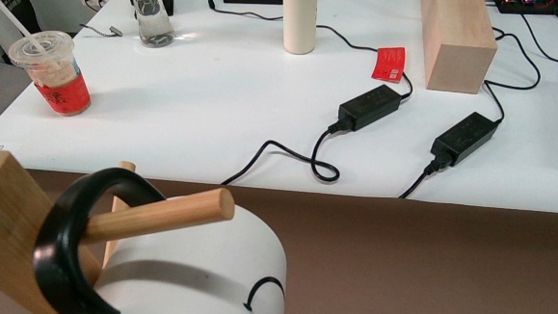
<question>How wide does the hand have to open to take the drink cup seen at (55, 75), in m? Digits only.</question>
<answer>0.081</answer>
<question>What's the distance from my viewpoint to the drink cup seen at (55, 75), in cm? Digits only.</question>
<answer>61.7</answer>
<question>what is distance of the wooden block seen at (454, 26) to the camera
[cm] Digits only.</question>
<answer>67.5</answer>
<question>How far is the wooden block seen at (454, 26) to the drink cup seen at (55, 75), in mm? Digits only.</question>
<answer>705</answer>
